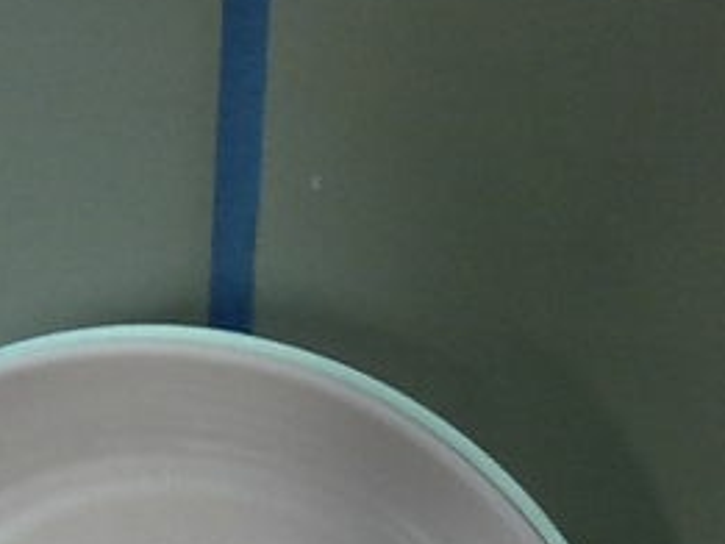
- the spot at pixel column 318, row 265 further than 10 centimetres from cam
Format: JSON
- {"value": true}
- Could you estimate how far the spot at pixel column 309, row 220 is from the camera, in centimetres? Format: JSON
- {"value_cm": 28.5}
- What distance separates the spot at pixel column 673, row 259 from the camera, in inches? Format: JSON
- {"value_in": 11.0}
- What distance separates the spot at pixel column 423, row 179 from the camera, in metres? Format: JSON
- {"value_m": 0.283}
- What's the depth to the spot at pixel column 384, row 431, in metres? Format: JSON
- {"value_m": 0.258}
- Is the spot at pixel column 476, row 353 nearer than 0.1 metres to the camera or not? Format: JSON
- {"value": false}
